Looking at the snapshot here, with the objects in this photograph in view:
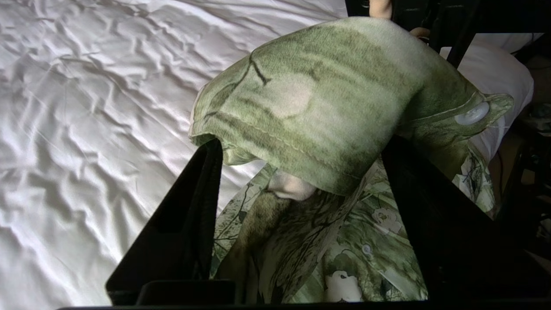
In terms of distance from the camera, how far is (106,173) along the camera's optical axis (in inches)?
16.14

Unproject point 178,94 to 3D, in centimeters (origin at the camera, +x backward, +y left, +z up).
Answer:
(-47.1, 16.2, 10.1)

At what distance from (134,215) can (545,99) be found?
1646 millimetres

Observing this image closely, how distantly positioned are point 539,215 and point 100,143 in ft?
2.190

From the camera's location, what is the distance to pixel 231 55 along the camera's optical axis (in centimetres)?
51.1

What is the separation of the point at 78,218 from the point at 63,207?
0.028 metres

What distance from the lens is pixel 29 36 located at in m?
0.541

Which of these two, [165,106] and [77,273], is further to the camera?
[165,106]

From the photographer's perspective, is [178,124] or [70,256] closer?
[70,256]

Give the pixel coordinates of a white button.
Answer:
(472,114)

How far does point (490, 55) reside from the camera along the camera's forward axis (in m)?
0.550

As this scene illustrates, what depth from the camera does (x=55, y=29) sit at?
547mm

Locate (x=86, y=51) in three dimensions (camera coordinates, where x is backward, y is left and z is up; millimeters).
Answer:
(-522, 350, 191)

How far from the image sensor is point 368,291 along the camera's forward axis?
35.2 centimetres

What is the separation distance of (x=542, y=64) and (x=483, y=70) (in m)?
1.202

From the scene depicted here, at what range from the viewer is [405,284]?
361mm

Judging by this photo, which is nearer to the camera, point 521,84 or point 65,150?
point 65,150

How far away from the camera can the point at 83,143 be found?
1.411ft
